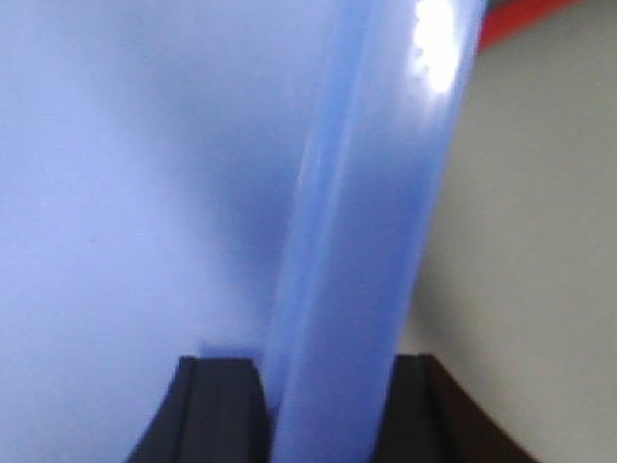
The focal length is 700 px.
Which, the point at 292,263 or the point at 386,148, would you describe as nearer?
the point at 386,148

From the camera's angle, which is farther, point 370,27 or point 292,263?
point 292,263

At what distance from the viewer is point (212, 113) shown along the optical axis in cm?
13.5

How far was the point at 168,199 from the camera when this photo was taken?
13.9cm

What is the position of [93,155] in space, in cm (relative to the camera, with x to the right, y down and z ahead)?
(-4.2, -1.5, 13.6)

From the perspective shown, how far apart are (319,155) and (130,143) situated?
0.135 feet

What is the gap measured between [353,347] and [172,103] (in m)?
0.07

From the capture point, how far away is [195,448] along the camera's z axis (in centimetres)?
8.6

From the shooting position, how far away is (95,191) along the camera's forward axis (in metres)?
0.14

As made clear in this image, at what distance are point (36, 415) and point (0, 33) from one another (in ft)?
0.25

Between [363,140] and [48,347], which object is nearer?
[363,140]

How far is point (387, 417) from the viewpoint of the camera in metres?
0.09

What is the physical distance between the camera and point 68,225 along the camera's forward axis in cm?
13.6

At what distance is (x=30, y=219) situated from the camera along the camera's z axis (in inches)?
5.31

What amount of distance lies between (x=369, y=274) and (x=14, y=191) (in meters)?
0.08

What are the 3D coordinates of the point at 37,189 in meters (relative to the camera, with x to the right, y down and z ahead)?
(-0.052, -0.008, 0.135)

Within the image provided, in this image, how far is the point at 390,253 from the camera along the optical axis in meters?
0.09

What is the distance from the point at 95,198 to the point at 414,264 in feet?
0.23

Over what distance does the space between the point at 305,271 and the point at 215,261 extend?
41mm

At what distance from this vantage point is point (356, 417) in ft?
0.30

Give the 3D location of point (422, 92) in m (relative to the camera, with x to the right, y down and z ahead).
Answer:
(0.015, -0.018, 0.090)
